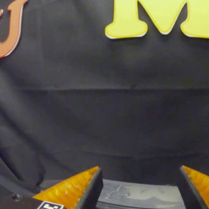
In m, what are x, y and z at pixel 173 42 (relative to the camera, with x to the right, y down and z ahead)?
(0.121, -0.137, 0.250)

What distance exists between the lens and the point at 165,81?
282 mm

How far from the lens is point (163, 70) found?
0.274 metres

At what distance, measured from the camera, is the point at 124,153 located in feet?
1.200

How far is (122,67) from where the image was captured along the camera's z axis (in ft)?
0.970

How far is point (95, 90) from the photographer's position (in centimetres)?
33.2

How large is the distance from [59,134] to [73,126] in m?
0.059

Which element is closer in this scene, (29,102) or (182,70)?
(182,70)

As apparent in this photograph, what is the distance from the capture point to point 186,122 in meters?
0.302

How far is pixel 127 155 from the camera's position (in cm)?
36.5

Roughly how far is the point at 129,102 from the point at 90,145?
0.547 feet

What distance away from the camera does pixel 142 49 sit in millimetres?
269

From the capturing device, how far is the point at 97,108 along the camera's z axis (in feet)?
1.139

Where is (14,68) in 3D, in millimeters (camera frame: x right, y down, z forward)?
(-262, -115, 373)

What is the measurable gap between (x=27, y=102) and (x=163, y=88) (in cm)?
35.8

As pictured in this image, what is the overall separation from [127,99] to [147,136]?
0.355 ft

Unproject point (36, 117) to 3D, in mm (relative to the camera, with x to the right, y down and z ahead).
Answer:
(-198, 39, 415)

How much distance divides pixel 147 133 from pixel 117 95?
0.117 metres

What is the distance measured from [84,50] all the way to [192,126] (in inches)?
11.88

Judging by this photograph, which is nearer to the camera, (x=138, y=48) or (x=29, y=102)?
(x=138, y=48)
